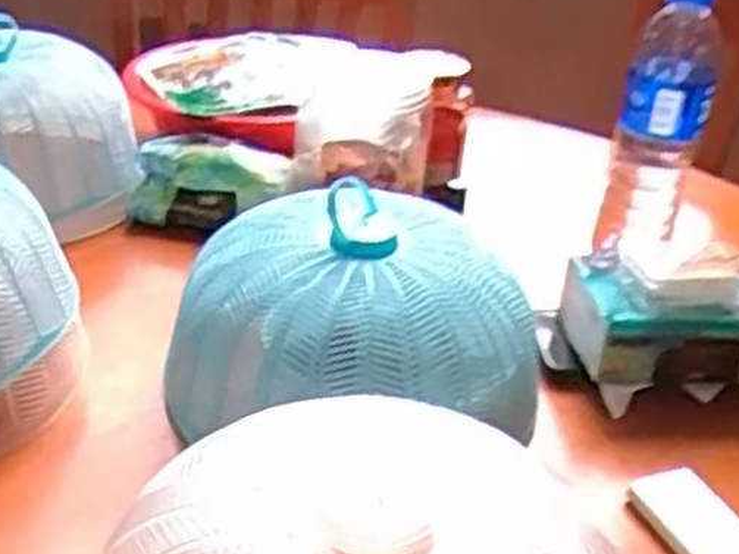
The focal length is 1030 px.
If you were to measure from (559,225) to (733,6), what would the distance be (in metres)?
0.411

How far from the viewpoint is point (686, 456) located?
656mm

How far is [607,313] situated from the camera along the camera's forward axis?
2.225 feet

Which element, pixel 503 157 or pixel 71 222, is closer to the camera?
pixel 71 222

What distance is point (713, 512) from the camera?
586 millimetres

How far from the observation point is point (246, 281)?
0.607 metres

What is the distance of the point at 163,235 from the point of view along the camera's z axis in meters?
0.859

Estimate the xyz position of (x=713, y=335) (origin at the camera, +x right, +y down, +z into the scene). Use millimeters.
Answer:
(224, 39, 679)

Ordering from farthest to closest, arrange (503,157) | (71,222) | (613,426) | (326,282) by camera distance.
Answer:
1. (503,157)
2. (71,222)
3. (613,426)
4. (326,282)

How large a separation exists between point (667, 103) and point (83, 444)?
0.484 m

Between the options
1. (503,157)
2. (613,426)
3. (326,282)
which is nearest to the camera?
(326,282)

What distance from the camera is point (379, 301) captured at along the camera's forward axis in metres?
0.613

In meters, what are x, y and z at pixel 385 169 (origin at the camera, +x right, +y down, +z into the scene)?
(0.013, -0.086, 0.829)

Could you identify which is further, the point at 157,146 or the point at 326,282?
the point at 157,146

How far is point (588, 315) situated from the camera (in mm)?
700

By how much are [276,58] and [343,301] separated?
47.2 cm

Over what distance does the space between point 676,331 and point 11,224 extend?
0.430 meters

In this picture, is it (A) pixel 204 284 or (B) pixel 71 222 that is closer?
(A) pixel 204 284

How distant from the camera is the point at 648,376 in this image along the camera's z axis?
0.682 m

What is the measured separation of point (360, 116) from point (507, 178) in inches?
8.08

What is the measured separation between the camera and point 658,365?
2.262 feet

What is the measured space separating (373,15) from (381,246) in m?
0.775

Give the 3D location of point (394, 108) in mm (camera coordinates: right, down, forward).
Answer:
(20, -138, 849)
